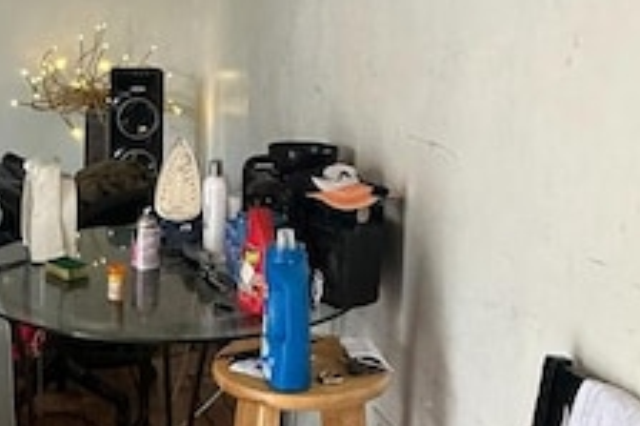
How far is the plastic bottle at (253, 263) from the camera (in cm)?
199.1
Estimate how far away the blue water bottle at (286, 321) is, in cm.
162.6
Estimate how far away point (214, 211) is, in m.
2.379
